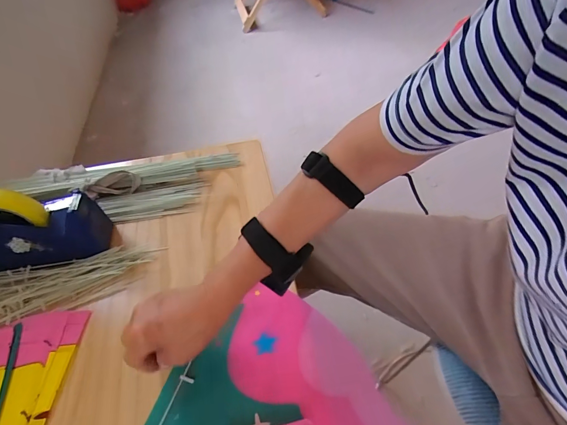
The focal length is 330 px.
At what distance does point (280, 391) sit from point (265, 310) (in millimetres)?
94

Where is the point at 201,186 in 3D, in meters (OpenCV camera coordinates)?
(-0.147, -0.046, 0.574)

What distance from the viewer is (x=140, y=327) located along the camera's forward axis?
12.21 inches

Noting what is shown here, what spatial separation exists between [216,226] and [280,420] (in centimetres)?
27.7

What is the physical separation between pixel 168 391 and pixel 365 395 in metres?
0.221

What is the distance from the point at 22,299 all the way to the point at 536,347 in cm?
60.4

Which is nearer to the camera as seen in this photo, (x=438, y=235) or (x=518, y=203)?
(x=518, y=203)

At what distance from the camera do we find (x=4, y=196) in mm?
394

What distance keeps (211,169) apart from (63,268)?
285 mm

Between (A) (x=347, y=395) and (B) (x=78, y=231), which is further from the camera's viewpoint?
(B) (x=78, y=231)

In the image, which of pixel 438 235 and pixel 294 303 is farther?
pixel 438 235

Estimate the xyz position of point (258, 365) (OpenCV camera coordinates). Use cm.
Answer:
(-3.1, 18.2, 38.8)

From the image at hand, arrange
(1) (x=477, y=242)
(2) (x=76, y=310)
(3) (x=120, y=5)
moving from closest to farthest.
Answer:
(2) (x=76, y=310) → (1) (x=477, y=242) → (3) (x=120, y=5)

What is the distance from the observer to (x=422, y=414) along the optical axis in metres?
0.786

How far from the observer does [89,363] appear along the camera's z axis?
1.264 ft

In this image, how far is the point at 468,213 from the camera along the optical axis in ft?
1.693

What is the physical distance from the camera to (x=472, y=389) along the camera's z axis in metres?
0.439

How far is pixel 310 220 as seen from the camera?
341 millimetres

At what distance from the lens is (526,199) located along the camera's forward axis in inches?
10.17

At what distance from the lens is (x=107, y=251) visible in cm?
46.5

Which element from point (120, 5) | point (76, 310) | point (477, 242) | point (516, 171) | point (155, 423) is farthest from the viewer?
point (120, 5)

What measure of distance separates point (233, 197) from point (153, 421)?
0.332 meters

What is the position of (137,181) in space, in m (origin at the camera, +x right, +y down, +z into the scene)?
(-0.258, -0.055, 0.560)
